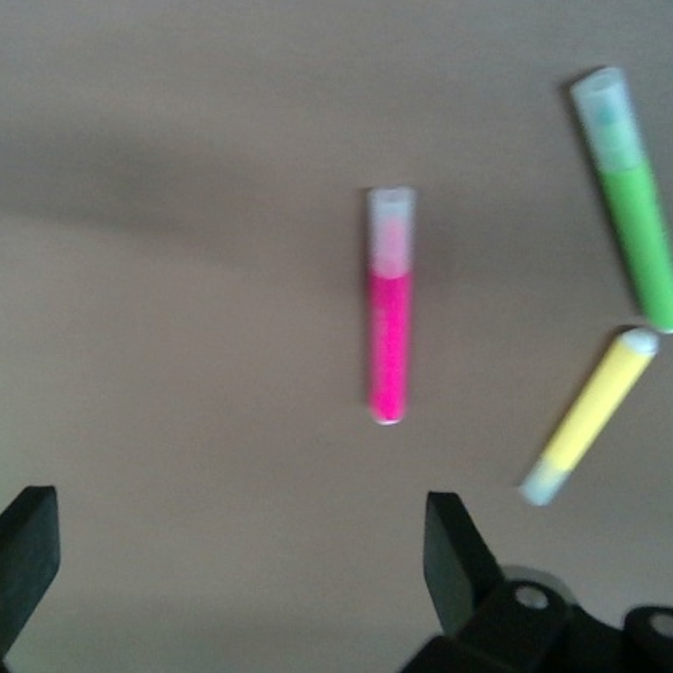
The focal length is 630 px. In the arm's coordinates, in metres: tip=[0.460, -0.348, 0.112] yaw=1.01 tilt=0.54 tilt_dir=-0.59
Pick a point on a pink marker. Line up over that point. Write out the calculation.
Pink marker: at (390, 319)
Where the gripper would land: (258, 264)
Offset right in the picture ≈ 0.057 m
Offset up in the picture ≈ -0.025 m
Picture right, in the arm's axes = (cos(yaw), sin(yaw)) = (cos(1.01), sin(1.01)) = (0.532, 0.847)
Picture up, in the arm's axes = (-sin(yaw), cos(yaw)) = (-0.847, 0.532)
Move = offset right * picture right + offset up * picture up = 0.057 * (0.532, 0.847) + (-0.025) * (-0.847, 0.532) = (0.051, 0.035) m
New position = tip + move = (0.460, -0.348) + (0.051, 0.035) = (0.511, -0.313) m
Distance to move = sqrt(0.051^2 + 0.035^2) = 0.062 m
Lined up to begin with (within 0.02 m)? 0.062 >= 0.02, so no
